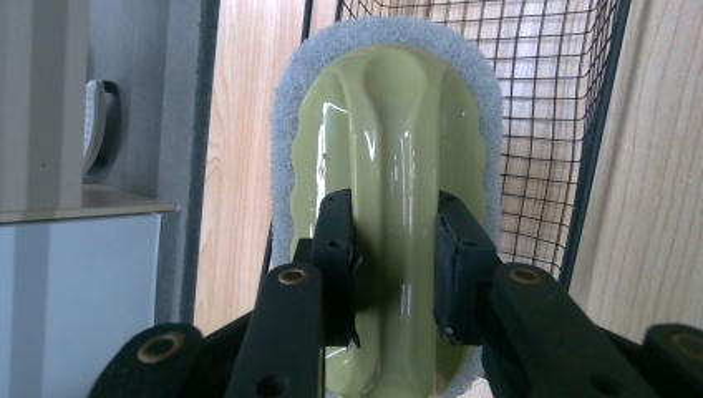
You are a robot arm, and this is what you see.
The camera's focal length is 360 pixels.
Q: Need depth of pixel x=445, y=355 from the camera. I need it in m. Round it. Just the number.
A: 0.09
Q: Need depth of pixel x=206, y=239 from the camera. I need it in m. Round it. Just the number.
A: 0.40
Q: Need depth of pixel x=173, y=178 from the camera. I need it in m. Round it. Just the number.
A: 1.35
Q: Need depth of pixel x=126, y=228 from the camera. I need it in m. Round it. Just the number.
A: 1.23
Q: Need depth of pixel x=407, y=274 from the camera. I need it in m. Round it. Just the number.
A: 0.09
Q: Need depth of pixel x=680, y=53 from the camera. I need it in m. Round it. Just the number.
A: 0.20
